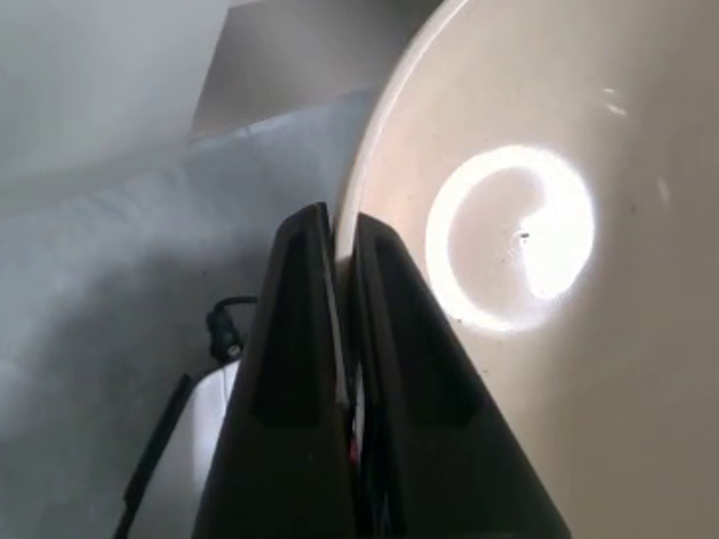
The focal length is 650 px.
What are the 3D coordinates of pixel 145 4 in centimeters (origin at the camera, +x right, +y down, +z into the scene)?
(-11.6, -14.3, 33.8)

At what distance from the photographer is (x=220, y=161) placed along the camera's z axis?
2.714ft

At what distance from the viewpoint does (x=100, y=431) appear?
2.349 feet

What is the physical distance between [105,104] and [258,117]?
343 mm

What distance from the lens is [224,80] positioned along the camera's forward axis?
2.472ft

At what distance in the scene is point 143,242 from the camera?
77.1 centimetres

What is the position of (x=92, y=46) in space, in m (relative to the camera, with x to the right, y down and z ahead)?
(-0.153, -0.128, 0.355)

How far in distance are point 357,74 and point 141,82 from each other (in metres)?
0.43

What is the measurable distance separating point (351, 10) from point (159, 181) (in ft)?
1.07

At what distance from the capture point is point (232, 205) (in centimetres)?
82.5

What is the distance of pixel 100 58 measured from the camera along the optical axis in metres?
0.37

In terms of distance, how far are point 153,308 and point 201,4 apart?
471 millimetres

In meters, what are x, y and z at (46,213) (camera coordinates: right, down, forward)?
(-0.370, -0.067, 0.730)

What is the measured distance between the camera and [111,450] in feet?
2.36

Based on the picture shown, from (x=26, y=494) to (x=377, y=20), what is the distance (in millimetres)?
703

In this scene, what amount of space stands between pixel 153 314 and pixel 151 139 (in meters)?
0.26

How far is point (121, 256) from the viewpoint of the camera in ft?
2.48

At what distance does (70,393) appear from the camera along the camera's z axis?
70.9 centimetres
